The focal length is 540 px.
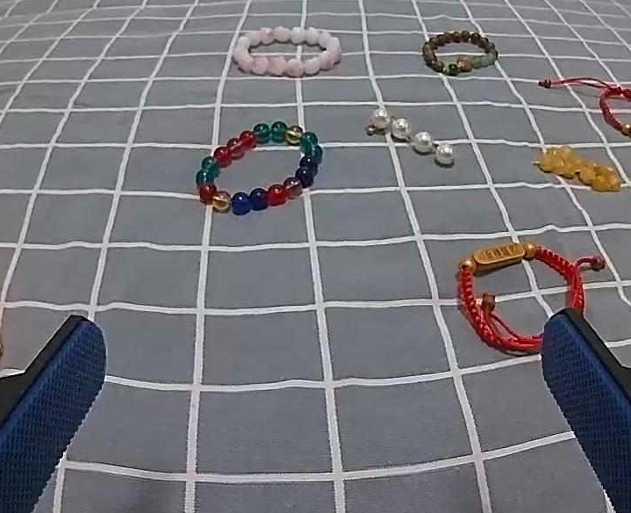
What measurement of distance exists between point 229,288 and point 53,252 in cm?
9.2

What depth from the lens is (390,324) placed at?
220 mm

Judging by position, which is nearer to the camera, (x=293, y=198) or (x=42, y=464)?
(x=42, y=464)

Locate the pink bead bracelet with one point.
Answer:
(288, 52)

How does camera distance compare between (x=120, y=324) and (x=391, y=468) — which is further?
(x=120, y=324)

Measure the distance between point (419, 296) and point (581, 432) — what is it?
0.452 ft

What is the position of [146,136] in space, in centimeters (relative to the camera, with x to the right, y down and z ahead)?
(-9.8, -6.7, 29.7)

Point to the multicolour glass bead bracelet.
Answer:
(260, 169)

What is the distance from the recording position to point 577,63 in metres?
0.375

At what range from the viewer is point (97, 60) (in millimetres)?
359

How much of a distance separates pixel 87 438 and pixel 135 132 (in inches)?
7.31

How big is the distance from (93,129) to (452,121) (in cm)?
21.9

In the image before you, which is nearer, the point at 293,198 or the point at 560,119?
the point at 293,198

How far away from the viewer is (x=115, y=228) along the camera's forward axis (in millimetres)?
253

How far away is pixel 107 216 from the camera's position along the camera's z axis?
0.847 feet

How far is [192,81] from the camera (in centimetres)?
33.8

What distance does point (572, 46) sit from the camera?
39.5 cm

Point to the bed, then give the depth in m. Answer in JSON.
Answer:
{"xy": [326, 475], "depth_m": 0.175}

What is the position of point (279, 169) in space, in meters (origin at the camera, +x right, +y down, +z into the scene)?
(-0.019, -0.047, 0.286)

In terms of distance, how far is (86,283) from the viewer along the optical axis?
231 mm
